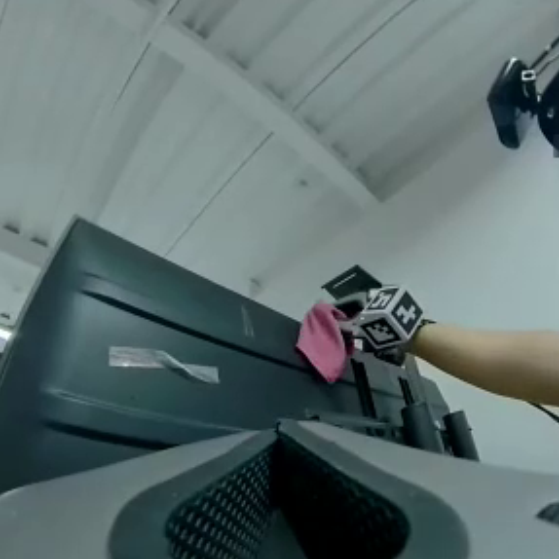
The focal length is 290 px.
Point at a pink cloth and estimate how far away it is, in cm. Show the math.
Position in the image: (326, 349)
Opposite edges: (306, 318), (347, 360)
Size in pixels = √((347 - 306)² + (360 - 318)²) = 59 px
Actual size ≈ 10.5 cm
Depth = focal length × actual size / size in pixels = 290 × 10.5 / 59 = 51.6 cm
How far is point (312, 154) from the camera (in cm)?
136.4
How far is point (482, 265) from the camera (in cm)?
108.0
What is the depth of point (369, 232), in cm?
161.6
